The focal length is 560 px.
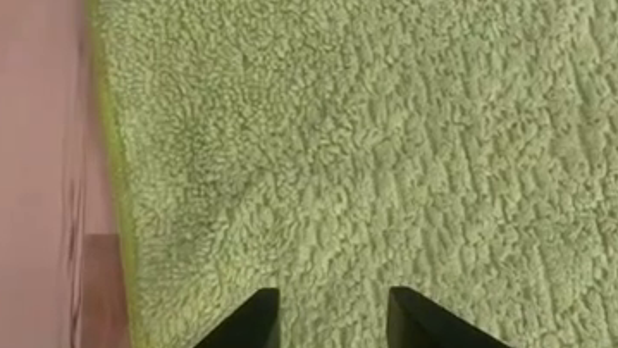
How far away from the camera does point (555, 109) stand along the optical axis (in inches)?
6.12

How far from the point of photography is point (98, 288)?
15.0cm

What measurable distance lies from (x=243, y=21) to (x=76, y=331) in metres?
0.10

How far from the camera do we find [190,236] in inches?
5.98

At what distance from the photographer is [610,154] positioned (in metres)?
0.15

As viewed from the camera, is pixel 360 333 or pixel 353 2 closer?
pixel 360 333

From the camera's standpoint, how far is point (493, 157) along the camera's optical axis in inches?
6.04

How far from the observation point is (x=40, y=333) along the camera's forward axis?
0.485 ft

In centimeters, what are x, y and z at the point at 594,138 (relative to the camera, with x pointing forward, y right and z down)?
(15.3, 7.6, -0.9)

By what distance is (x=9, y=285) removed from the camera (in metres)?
0.15

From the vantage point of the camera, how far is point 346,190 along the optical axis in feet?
0.50

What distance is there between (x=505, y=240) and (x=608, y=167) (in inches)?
1.32

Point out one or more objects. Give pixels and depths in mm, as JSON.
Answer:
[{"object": "lime green towel", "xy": [503, 109], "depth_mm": 156}]

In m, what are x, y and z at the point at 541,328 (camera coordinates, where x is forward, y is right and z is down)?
(0.143, 0.059, 0.039)

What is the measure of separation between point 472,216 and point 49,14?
137mm
